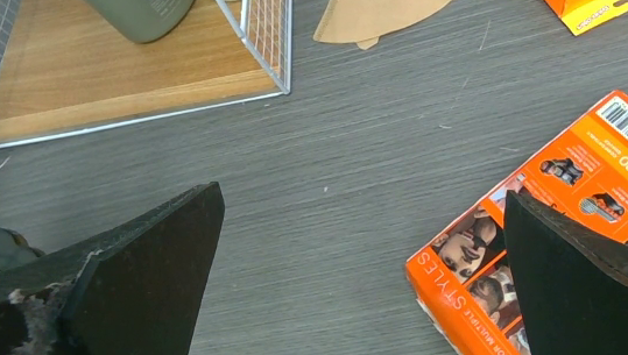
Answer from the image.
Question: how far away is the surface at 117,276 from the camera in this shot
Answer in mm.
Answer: 96 mm

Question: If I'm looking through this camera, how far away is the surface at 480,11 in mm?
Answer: 374 mm

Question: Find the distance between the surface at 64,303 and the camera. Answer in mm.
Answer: 81 mm

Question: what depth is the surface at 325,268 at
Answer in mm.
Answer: 345 mm

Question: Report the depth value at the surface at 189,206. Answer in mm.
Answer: 131 mm

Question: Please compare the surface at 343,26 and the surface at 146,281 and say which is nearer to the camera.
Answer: the surface at 146,281

